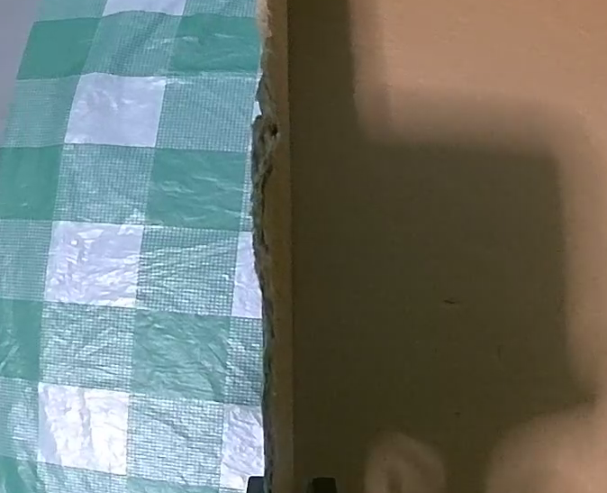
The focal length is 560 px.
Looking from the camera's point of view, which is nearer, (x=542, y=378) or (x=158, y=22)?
(x=542, y=378)

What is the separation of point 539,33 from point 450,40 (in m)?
0.04

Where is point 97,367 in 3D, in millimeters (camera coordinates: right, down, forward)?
(-72, 40, 180)

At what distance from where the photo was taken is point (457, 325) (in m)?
0.18

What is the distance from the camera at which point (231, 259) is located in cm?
18.7

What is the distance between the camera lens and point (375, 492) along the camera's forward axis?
6.82 inches

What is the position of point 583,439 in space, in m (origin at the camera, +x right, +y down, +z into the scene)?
(0.105, 0.067, 0.178)

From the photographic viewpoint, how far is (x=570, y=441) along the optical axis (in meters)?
0.18

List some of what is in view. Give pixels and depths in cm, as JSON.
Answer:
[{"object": "green-and-white checked tablecloth", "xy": [127, 210], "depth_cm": 19.0}, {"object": "open cardboard box", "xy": [559, 192], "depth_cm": 19.4}]

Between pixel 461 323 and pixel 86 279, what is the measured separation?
132 mm

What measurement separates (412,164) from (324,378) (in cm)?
8.1

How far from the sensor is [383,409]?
179mm

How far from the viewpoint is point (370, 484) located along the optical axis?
174 mm

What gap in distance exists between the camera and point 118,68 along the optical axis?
0.658 ft

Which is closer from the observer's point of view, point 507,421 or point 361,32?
point 507,421

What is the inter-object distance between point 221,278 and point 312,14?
4.27 inches

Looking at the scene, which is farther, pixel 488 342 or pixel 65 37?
pixel 65 37

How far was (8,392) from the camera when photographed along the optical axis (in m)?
0.18
